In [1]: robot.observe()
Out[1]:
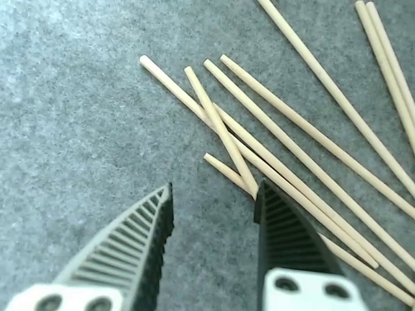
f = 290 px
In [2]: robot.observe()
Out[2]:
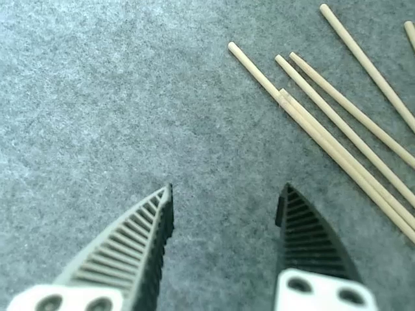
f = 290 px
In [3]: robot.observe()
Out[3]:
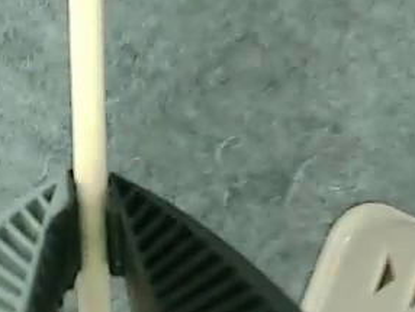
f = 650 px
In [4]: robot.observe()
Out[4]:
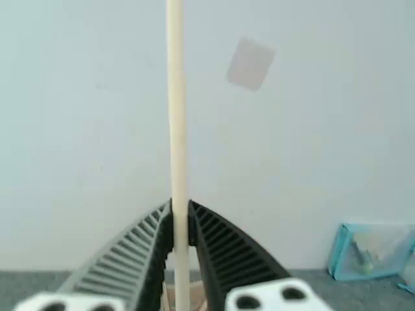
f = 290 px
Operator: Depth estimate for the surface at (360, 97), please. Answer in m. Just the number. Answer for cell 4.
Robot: 0.493
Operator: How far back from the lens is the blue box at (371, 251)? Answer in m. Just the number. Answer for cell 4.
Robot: 0.633
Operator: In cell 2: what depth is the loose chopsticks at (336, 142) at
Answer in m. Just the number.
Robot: 0.197
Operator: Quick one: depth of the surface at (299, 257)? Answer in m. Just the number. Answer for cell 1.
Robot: 0.088
